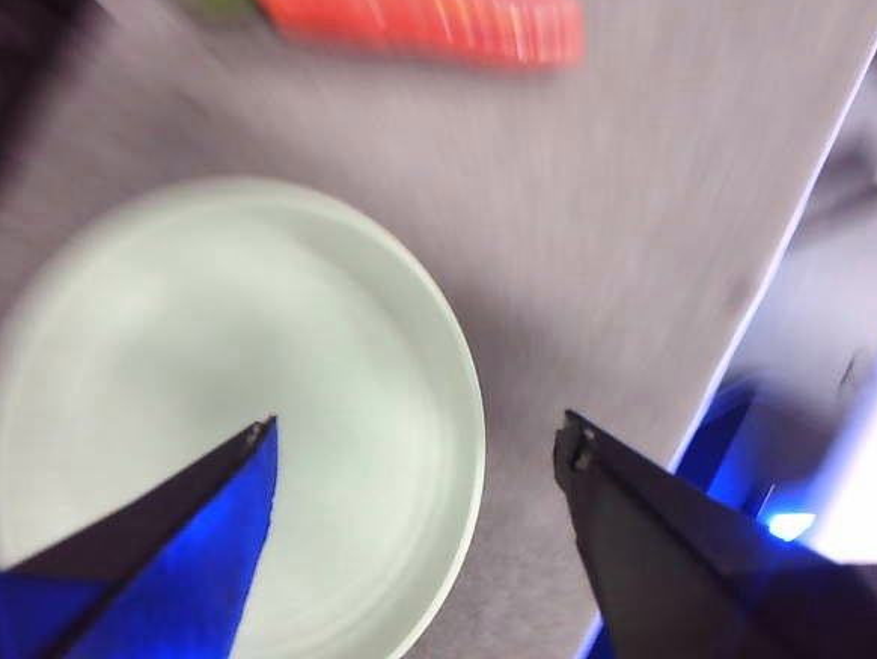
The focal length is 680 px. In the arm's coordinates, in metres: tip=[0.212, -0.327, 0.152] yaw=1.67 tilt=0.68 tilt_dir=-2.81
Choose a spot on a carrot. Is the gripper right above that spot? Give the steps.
Carrot: at (409, 3)
Where the gripper would land: (488, 473)
Error right in the image ~ -0.022 m
Error up in the image ~ 0.187 m
Image right, in the arm's axes = (cos(yaw), sin(yaw)) = (cos(1.67), sin(1.67)) = (-0.099, 0.995)
Image up, in the arm's axes = (-sin(yaw), cos(yaw)) = (-0.995, -0.099)
Move = error right * image right + error up * image up = -0.022 * (-0.099, 0.995) + 0.187 * (-0.995, -0.099) = (-0.184, -0.040) m
Target = tip + move = (0.212, -0.327) + (-0.184, -0.040) = (0.028, -0.367) m
Length of the move = sqrt((-0.184)**2 + (-0.040)**2) = 0.188 m
Lined up (within 0.02 m)? 0.188 >= 0.02, so no
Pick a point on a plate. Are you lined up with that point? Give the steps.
Plate: at (211, 388)
Where the gripper would land: (488, 473)
Error right in the image ~ -0.114 m
Error up in the image ~ 0.037 m
Image right, in the arm's axes = (cos(yaw), sin(yaw)) = (cos(1.67), sin(1.67)) = (-0.099, 0.995)
Image up, in the arm's axes = (-sin(yaw), cos(yaw)) = (-0.995, -0.099)
Move = error right * image right + error up * image up = -0.114 * (-0.099, 0.995) + 0.037 * (-0.995, -0.099) = (-0.026, -0.117) m
Target = tip + move = (0.212, -0.327) + (-0.026, -0.117) = (0.186, -0.444) m
Length of the move = sqrt((-0.026)**2 + (-0.117)**2) = 0.120 m
Lined up (within 0.02 m)? 0.120 >= 0.02, so no
